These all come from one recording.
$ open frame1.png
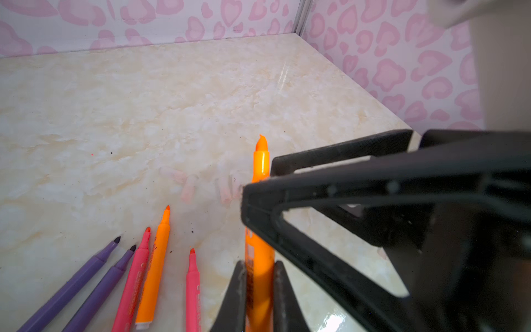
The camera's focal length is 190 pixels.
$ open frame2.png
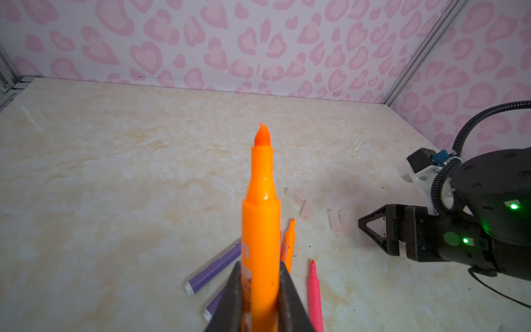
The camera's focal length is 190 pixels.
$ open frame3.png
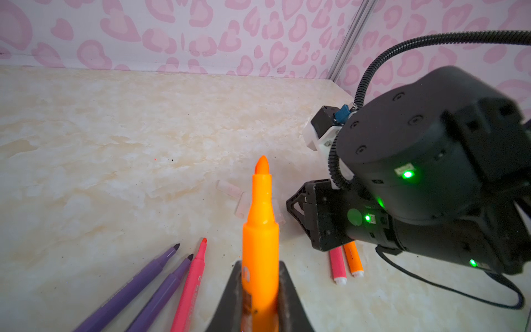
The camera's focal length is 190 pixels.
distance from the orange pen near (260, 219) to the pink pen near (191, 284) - 163 millimeters
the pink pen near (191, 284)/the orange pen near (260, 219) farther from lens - The pink pen
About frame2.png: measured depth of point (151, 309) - 208 millimeters
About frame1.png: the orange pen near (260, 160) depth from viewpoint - 104 millimeters
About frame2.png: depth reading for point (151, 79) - 519 millimeters
